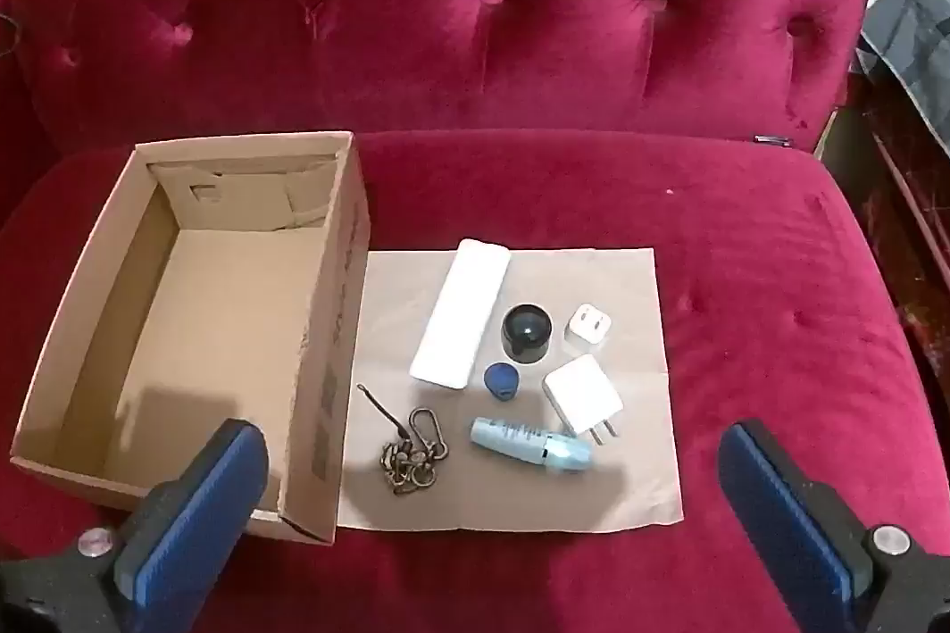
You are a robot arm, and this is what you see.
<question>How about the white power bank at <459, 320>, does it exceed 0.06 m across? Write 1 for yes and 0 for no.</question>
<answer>0</answer>
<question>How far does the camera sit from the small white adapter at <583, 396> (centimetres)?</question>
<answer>39.5 cm</answer>
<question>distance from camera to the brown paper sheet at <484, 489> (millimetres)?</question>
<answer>372 mm</answer>
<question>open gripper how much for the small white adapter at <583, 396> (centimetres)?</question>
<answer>4.5 cm</answer>
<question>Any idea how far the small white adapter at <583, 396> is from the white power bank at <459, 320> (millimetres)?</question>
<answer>115 mm</answer>
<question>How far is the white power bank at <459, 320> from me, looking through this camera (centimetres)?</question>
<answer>43.4 cm</answer>
